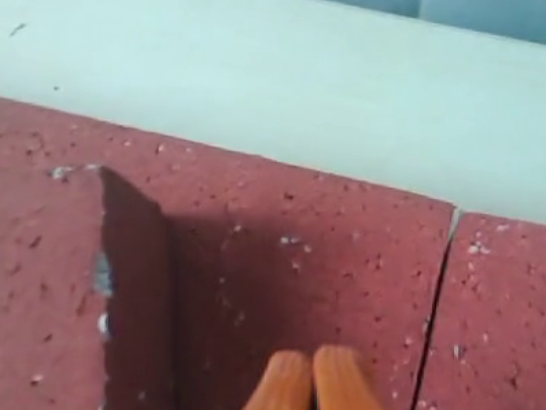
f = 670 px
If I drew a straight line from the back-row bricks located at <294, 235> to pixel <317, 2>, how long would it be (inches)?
Around 4.6 inches.

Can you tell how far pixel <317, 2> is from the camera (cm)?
Around 27.1 centimetres.

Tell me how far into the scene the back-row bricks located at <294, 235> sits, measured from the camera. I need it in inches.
Around 7.8 inches.

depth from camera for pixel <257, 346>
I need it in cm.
Around 19.0 centimetres.

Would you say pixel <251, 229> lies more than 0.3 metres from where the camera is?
No.

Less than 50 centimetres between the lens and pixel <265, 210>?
Yes.

